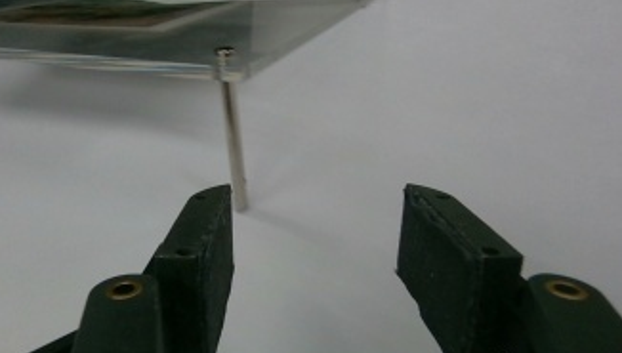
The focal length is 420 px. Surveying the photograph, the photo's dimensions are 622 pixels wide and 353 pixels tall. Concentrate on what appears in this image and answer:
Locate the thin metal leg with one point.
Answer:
(233,142)

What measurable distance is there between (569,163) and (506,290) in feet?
0.481

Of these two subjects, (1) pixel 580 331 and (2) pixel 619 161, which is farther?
(2) pixel 619 161

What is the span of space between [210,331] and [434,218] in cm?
5.0

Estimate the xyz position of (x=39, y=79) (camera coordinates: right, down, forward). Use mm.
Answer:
(-208, -75, 304)

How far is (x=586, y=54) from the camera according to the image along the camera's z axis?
255 millimetres

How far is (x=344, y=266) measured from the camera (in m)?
0.161

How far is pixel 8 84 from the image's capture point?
30.3 centimetres

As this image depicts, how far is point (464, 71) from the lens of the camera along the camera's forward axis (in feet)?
0.833

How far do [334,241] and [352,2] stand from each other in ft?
0.773

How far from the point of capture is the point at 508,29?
11.23 inches

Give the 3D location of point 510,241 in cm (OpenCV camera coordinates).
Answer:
(7.6, 2.5, 16.4)

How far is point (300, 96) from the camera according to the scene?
25.1cm

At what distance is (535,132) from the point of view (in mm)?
209

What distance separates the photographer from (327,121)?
23.0 centimetres

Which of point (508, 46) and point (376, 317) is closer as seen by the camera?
point (376, 317)

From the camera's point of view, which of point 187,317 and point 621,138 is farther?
point 621,138

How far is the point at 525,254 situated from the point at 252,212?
4.34 inches
